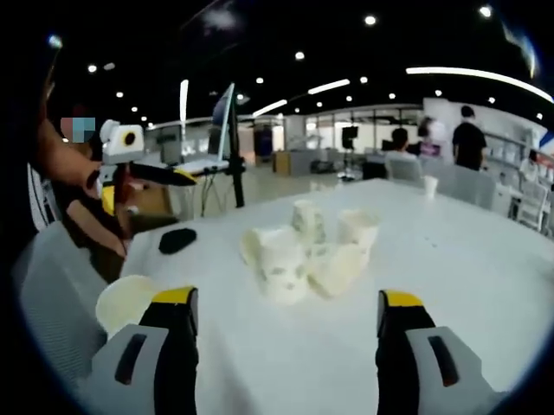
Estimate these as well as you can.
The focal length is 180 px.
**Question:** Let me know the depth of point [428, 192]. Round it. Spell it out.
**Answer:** Sixty-one centimetres.

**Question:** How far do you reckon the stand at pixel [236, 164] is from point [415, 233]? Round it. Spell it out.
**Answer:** Sixty-two centimetres.

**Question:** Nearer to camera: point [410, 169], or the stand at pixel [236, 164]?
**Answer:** The stand at pixel [236, 164].

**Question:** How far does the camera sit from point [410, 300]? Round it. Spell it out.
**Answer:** Eight centimetres.

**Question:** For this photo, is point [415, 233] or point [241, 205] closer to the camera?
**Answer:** Point [415, 233].

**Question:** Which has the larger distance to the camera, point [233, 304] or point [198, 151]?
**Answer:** Point [198, 151].

